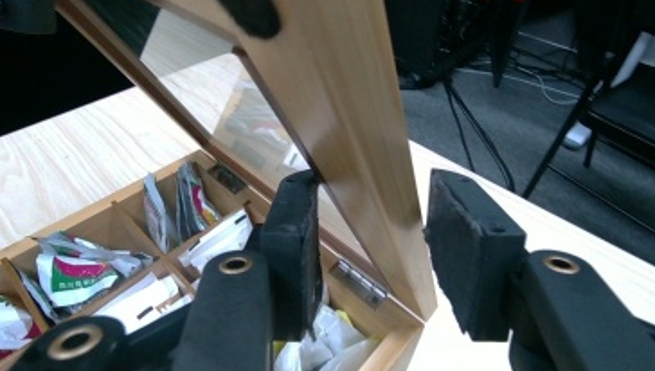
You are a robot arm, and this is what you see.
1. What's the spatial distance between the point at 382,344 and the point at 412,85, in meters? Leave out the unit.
1.660
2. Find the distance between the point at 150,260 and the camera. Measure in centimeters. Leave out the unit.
25.2
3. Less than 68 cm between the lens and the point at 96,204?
yes
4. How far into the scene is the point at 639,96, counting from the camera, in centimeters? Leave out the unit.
95.9
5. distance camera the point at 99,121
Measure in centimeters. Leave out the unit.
48.6
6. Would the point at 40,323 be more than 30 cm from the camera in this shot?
no
